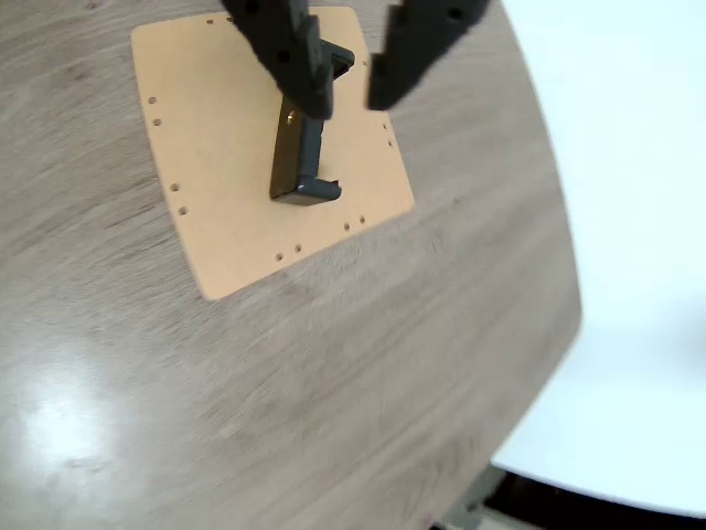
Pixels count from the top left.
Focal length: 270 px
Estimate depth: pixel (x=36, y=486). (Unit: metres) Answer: 0.187 meters
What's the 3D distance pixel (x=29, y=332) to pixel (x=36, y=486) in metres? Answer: 0.112 meters
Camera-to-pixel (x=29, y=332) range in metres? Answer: 0.187 meters
